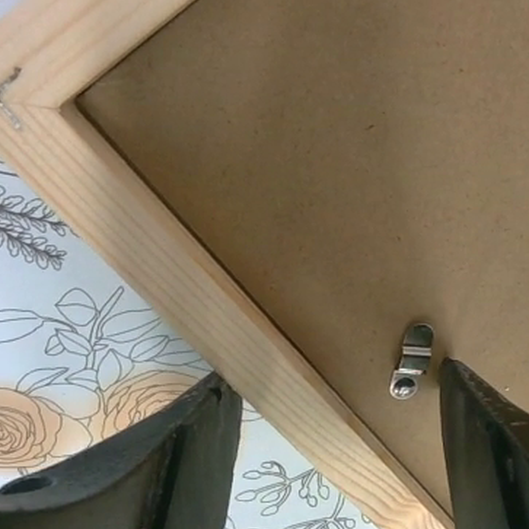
Determine the axial distance between the fingertips and the metal clip seen at column 417, row 340. In cm, please. Tell me briefly.
0.6 cm or so.
I need to center on the metal clip seen at column 417, row 340. Shift left or right? Tell me briefly.
That's right.
